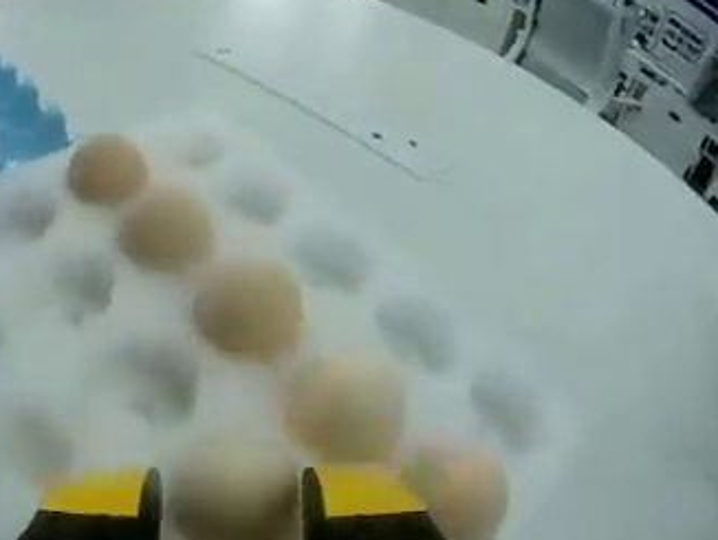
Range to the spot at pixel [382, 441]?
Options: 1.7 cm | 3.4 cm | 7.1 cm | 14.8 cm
14.8 cm
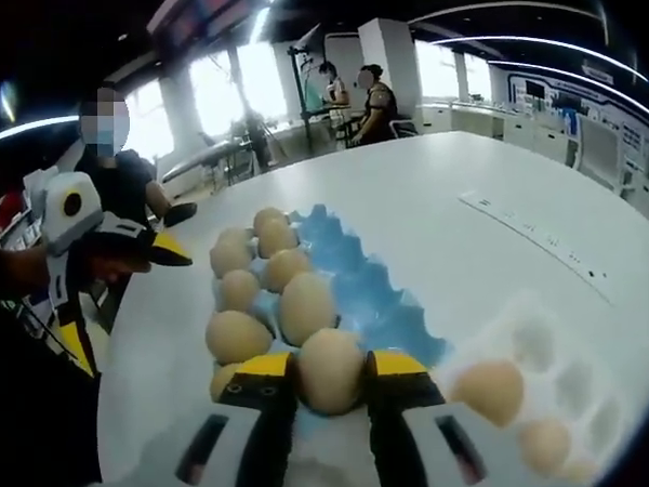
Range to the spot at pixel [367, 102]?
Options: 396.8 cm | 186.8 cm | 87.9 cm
186.8 cm
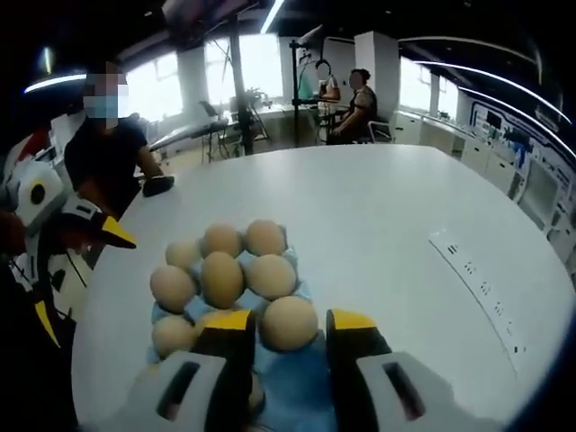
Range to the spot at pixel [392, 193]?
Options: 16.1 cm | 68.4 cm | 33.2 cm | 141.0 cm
33.2 cm
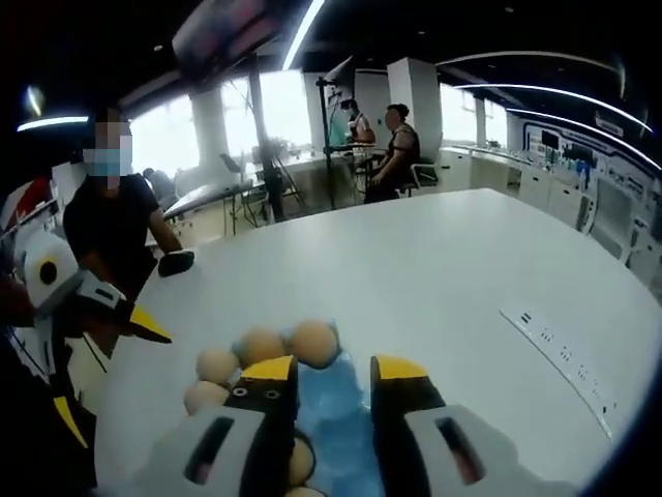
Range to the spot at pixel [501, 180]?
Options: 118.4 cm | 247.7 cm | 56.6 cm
247.7 cm
